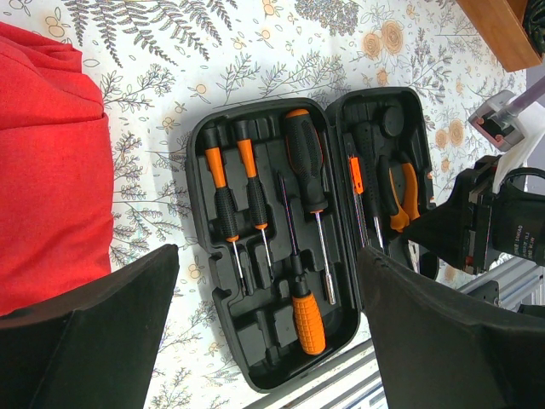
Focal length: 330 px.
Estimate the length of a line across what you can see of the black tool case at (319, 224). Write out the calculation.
Physical span ≈ 25.3 cm
Edge pixels: (295, 98), (343, 346)
Span in the image = √((343 − 295)² + (346 − 98)²) = 253 px
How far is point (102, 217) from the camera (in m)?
0.232
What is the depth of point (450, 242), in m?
0.322
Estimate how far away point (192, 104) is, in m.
0.277
